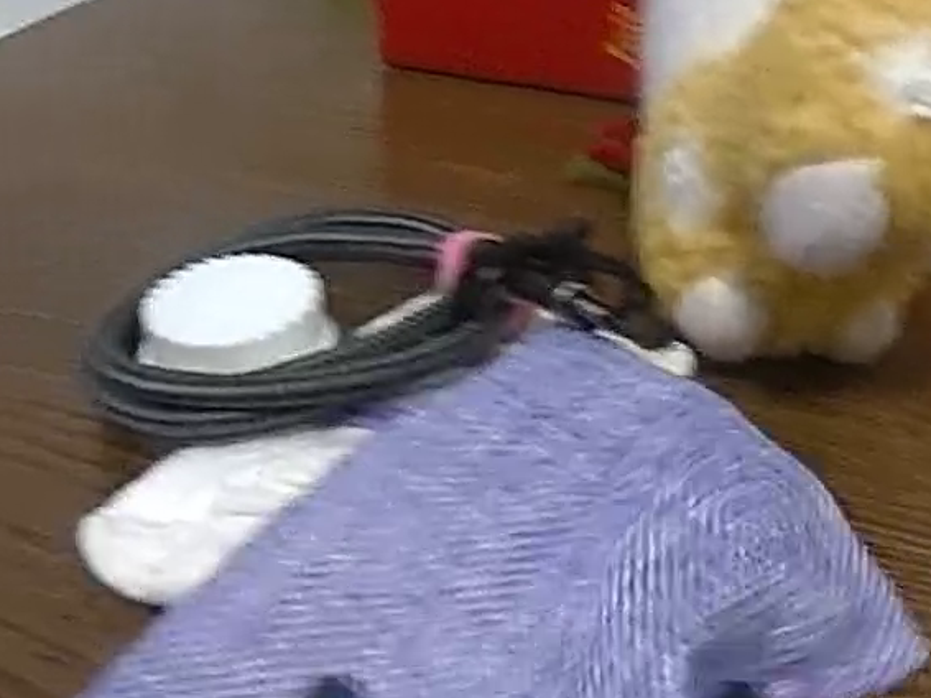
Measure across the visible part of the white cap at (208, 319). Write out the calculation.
Real span ~ 3.7 cm
Opposite edges: (144, 333), (325, 296)
Apparent span = sqrt((325 - 144)**2 + (333 - 296)**2) = 185 px
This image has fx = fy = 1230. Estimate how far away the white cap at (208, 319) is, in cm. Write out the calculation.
Depth = focal length * real span / apparent span = 1230 * 3.7 / 185 = 24.6 cm
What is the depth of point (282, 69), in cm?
41.6
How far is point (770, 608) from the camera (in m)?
0.159
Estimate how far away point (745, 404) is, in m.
0.245
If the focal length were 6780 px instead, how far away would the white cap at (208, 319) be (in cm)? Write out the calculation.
Depth = focal length * real span / apparent span = 6780 * 3.7 / 185 = 135.6 cm
